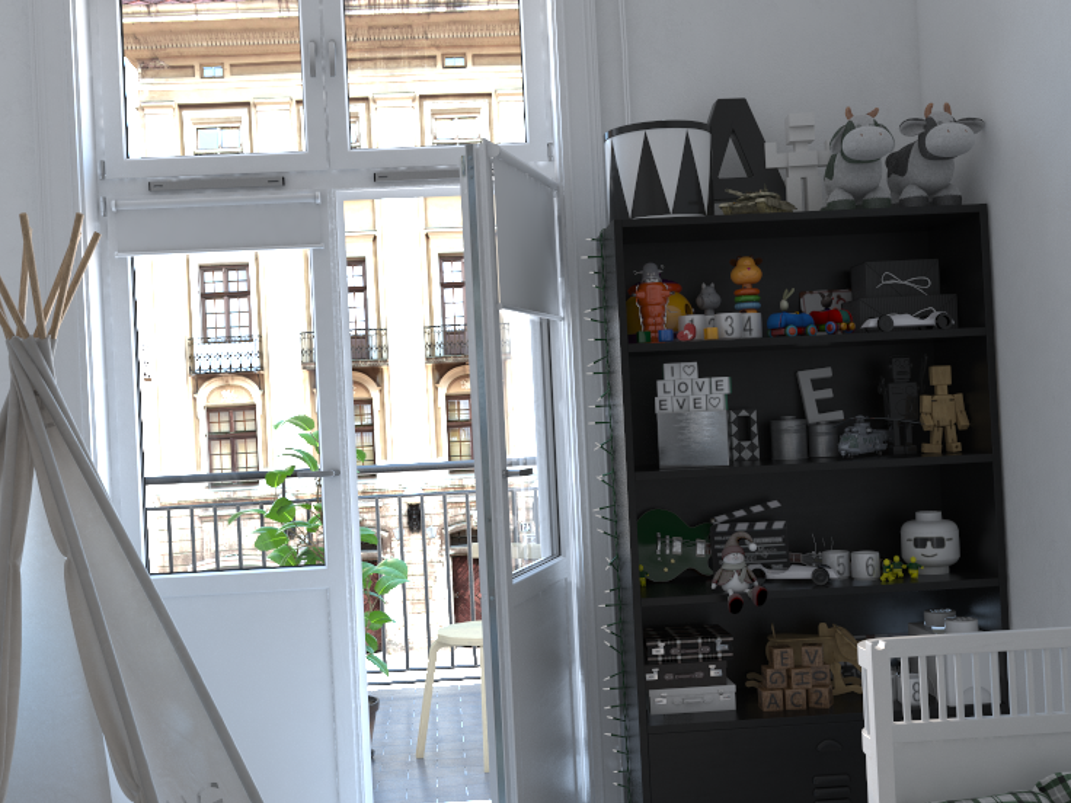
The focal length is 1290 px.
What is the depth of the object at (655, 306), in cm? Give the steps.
Opposite edges: (658, 266), (650, 341)
Real span ≈ 18.5 cm
Span in the image = √((658 - 650)² + (341 - 266)²) = 75 px
Distance from the camera = focal length × real span / span in the image = 1290 × 18.5 / 75 = 318.2 cm
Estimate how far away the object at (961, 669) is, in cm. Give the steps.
Opposite edges: (949, 610), (949, 716)
Real span ≈ 26.7 cm
Span in the image = 716 - 610 = 106 px
Distance from the camera = focal length × real span / span in the image = 1290 × 26.7 / 106 = 324.9 cm
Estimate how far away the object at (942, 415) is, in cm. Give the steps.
Opposite edges: (942, 365), (946, 453)
Real span ≈ 22.1 cm
Span in the image = √((946 - 942)² + (453 - 365)²) = 88 px
Distance from the camera = focal length × real span / span in the image = 1290 × 22.1 / 88 = 324.0 cm
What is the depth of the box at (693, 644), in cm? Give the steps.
Opposite edges: (644, 645), (732, 641)
Real span ≈ 22.3 cm
Span in the image = √((732 - 644)² + (645 - 641)²) = 88 px
Distance from the camera = focal length × real span / span in the image = 1290 × 22.3 / 88 = 326.9 cm
